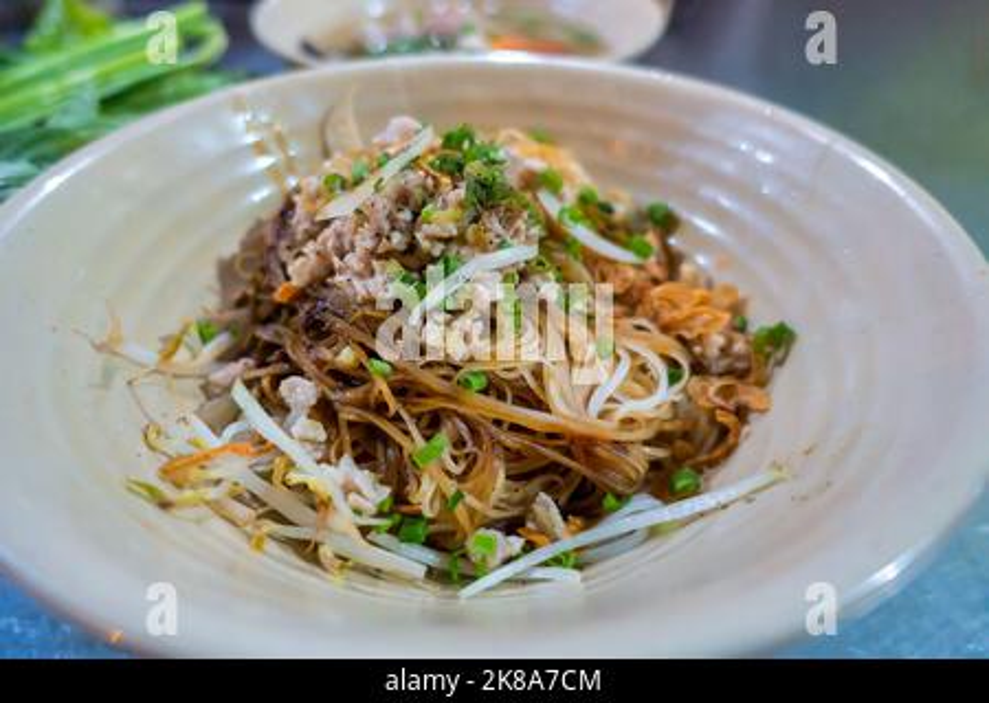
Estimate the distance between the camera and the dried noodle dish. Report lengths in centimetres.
27.7 cm
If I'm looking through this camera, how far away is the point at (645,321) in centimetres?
30.7 cm
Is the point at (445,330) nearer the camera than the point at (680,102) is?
yes
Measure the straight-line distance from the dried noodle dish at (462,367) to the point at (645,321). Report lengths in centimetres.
5.1 cm
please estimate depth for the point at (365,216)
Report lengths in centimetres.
28.9 cm
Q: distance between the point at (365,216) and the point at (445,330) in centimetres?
3.3 cm
